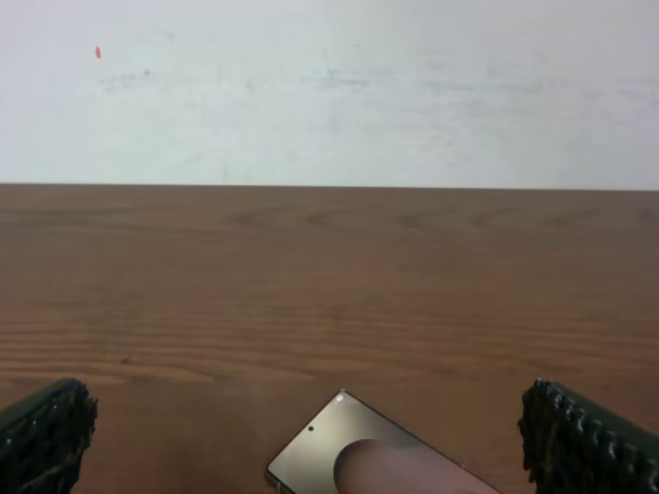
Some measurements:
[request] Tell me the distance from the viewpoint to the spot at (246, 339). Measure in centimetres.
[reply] 35.4 cm.
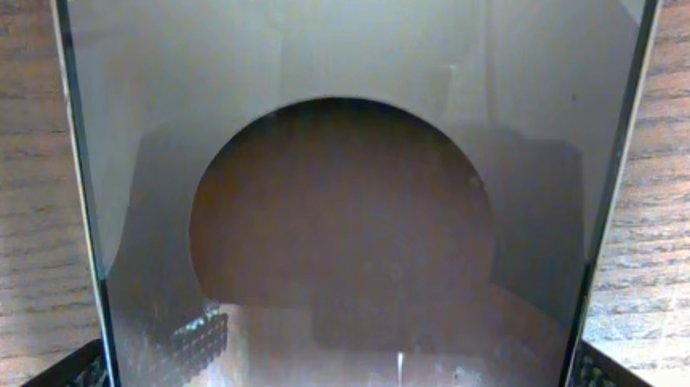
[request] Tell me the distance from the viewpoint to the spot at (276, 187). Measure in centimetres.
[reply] 8.2 cm.
